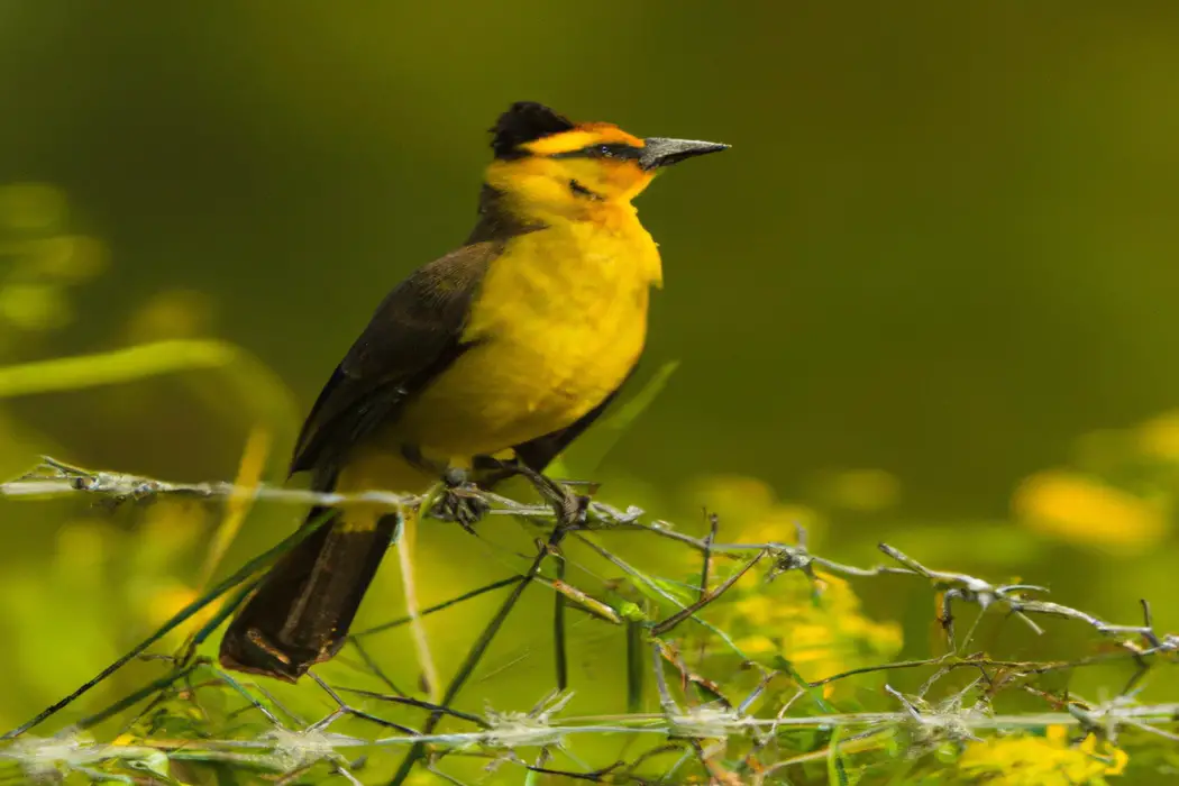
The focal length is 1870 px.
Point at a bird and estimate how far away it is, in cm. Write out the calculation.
Location: (469, 365)
Edges: (243, 667), (639, 139)
Apparent size = √((639 − 243)² + (667 − 139)²) = 660 px
Actual size ≈ 15.7 cm
Distance from the camera = focal length × actual size / apparent size = 1870 × 15.7 / 660 = 44.5 cm
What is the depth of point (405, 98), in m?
0.557
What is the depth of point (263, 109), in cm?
54.2
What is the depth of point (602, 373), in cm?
43.9
